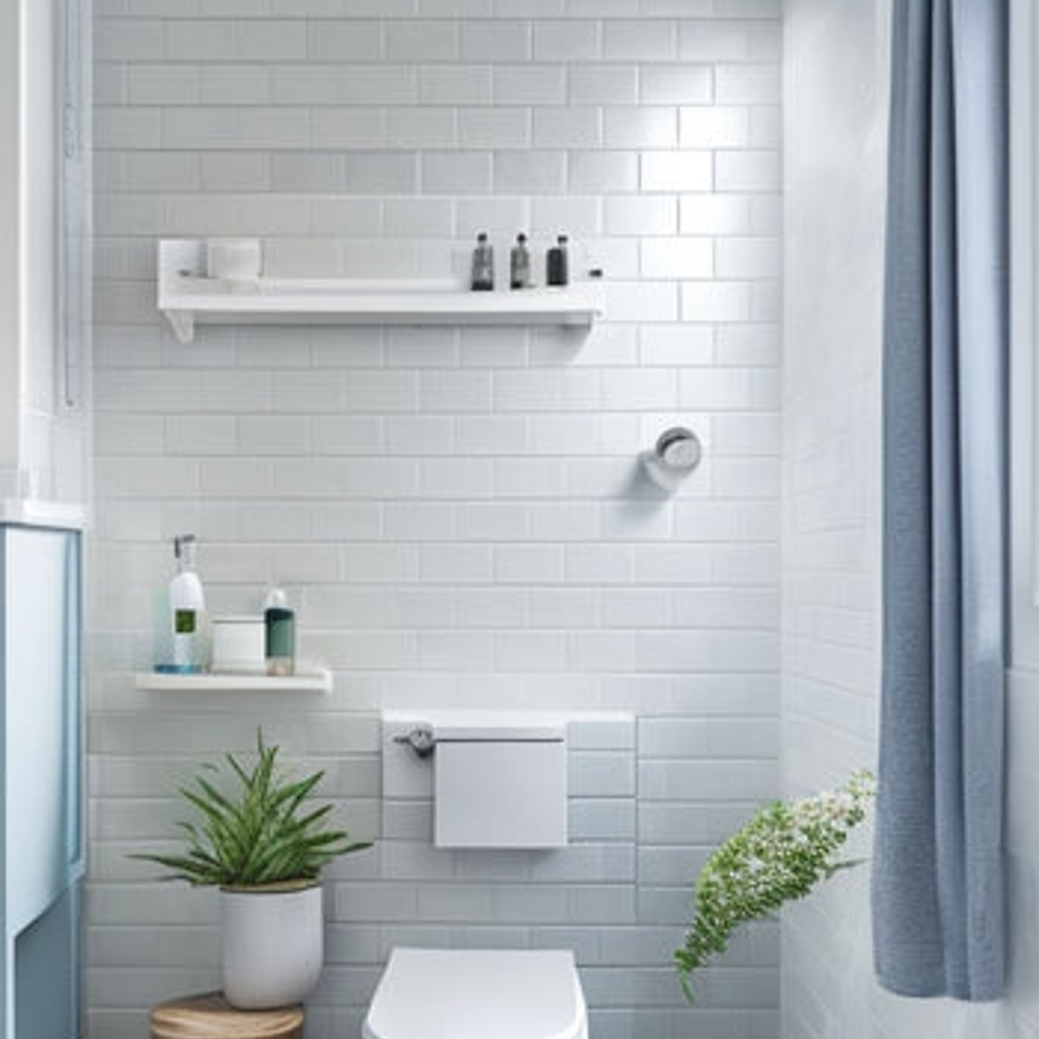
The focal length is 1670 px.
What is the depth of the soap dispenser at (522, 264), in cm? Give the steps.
Edges: (521, 232), (520, 290)
True size ≈ 12.7 cm
Size in the image = sqrt((521 - 520)^2 + (290 - 232)^2) = 58 px
Depth = focal length * true size / size in the image = 1670 * 12.7 / 58 = 365.7 cm
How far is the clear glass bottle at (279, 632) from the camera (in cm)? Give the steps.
Edges: (278, 588), (282, 675)
True size ≈ 19.0 cm
Size in the image = sqrt((282 - 278)^2 + (675 - 588)^2) = 87 px
Depth = focal length * true size / size in the image = 1670 * 19.0 / 87 = 364.7 cm
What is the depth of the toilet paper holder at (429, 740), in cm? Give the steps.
Edges: (410, 752), (560, 734)
True size ≈ 32.7 cm
Size in the image = sqrt((560 - 410)^2 + (752 - 734)^2) = 151 px
Depth = focal length * true size / size in the image = 1670 * 32.7 / 151 = 361.6 cm
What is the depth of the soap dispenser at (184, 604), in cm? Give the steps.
Edges: (187, 534), (182, 674)
True size ≈ 30.6 cm
Size in the image = sqrt((187 - 182)^2 + (674 - 534)^2) = 140 px
Depth = focal length * true size / size in the image = 1670 * 30.6 / 140 = 365.0 cm
